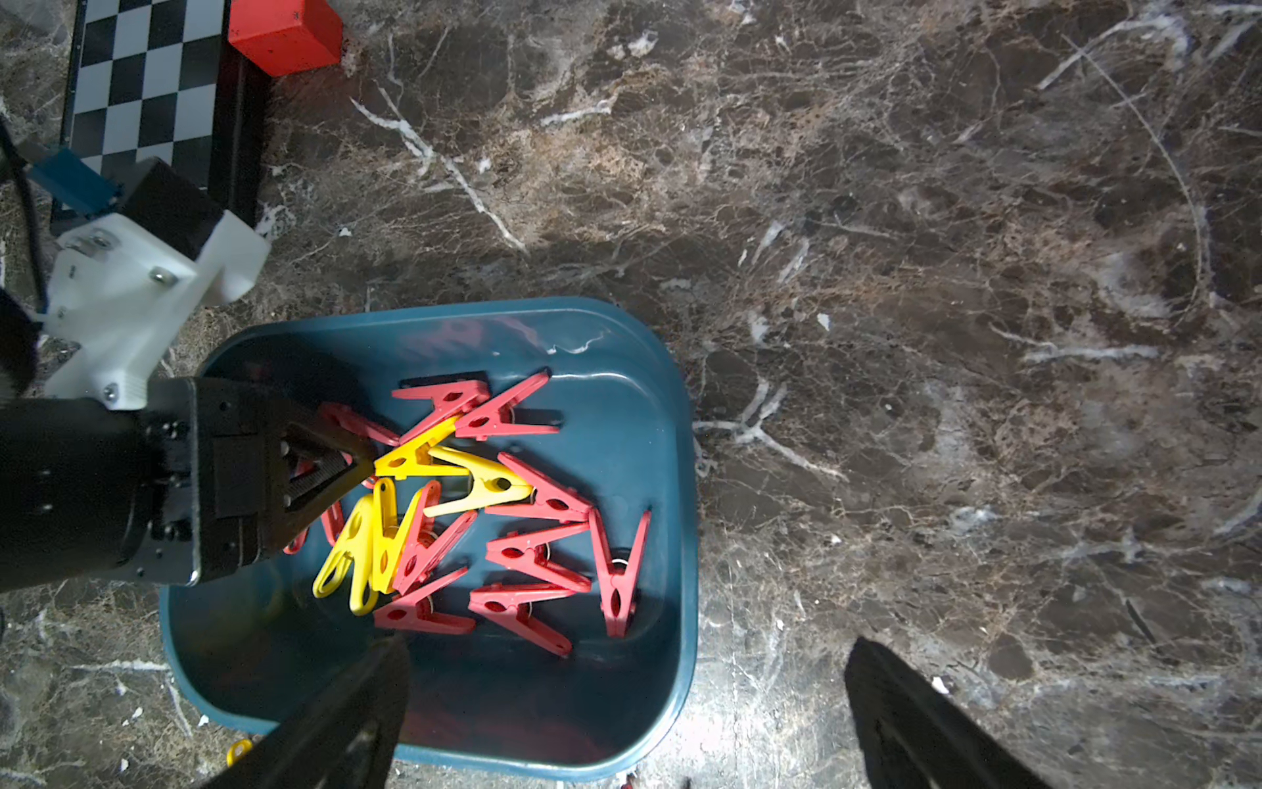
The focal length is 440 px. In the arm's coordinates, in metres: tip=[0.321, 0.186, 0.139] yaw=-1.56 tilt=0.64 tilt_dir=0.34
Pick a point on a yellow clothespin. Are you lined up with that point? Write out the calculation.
Yellow clothespin: pixel (416, 457)
Where the gripper would land if lowered vertically: (686, 555)
Offset right in the image ~ -0.143 m
Offset up in the image ~ 0.043 m
Image right, in the arm's axes = (cos(yaw), sin(yaw)) = (cos(-1.56), sin(-1.56)) = (0.011, -1.000)
Image up, in the arm's axes = (-sin(yaw), cos(yaw)) = (1.000, 0.011)
Move = offset right * image right + offset up * image up = -0.143 * (0.011, -1.000) + 0.043 * (1.000, 0.011) = (0.041, 0.143) m
New position = tip + move = (0.321, 0.186) + (0.041, 0.143) = (0.362, 0.329) m
Distance to move = sqrt(0.041**2 + 0.143**2) = 0.149 m
Lined up (within 0.02 m)? 0.149 >= 0.02, so no
